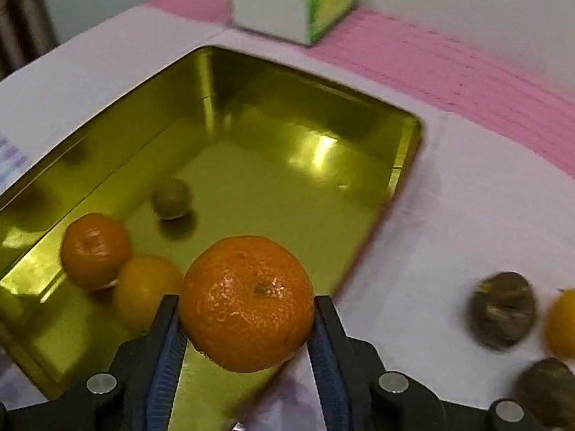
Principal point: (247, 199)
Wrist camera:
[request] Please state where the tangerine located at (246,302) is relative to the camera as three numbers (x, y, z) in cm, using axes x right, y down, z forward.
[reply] (0.0, 2.5, 10.1)
